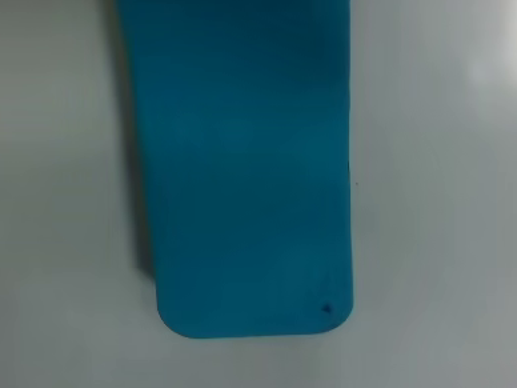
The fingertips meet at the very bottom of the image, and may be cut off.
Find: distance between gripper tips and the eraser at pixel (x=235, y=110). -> It's 0.080 m.
